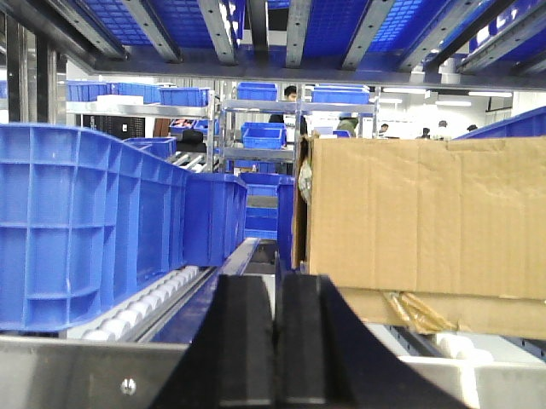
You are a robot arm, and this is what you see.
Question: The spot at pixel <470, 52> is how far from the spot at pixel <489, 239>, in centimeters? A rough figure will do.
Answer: About 83cm

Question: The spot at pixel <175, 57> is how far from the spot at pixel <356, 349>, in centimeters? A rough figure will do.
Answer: About 110cm

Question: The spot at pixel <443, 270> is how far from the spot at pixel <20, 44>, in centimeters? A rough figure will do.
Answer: About 99cm

